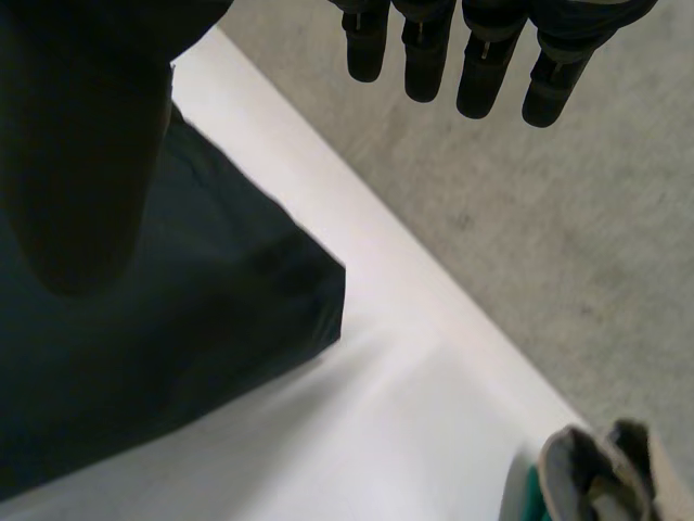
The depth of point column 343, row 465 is 26.2 cm.
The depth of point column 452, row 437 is 35.4 cm.
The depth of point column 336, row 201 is 55.3 cm.
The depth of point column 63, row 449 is 17.2 cm.
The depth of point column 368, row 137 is 68.6 cm.
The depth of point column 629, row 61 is 50.9 cm.
